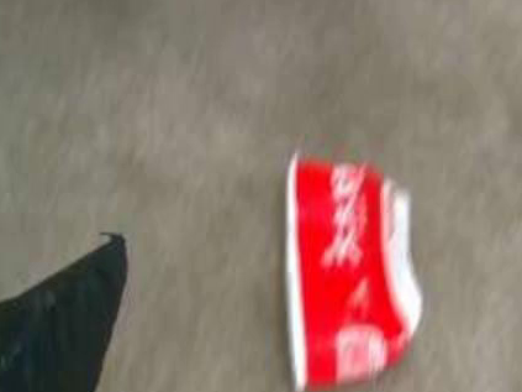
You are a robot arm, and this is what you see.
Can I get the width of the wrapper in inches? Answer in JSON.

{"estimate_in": 4.3}

